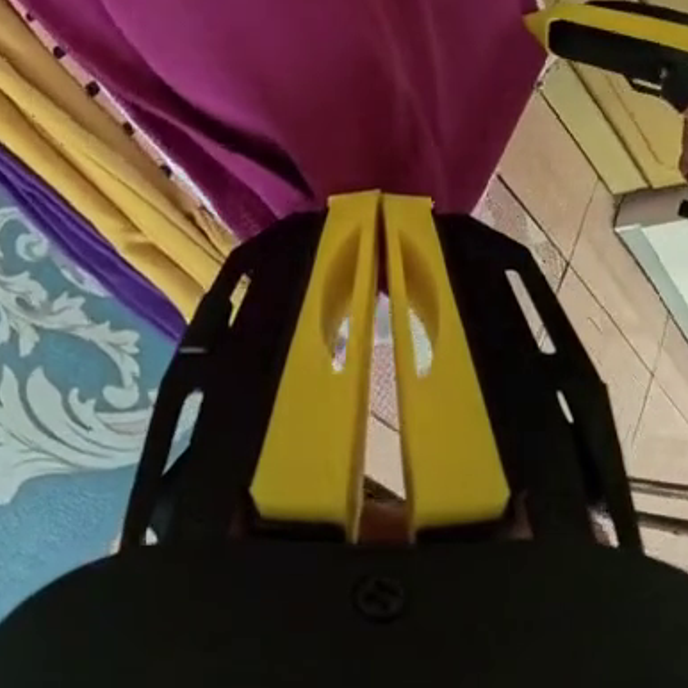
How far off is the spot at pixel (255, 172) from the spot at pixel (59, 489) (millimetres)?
Straight line: 201 millimetres.
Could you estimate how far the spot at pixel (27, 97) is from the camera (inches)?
7.9 inches or so.
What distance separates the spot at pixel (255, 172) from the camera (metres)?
About 0.200 metres.
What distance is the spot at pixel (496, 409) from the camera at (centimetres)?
Somewhere near 7.8 centimetres.
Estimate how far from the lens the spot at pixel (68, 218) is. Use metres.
It's 0.235 metres away.
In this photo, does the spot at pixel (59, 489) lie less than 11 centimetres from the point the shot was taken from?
no
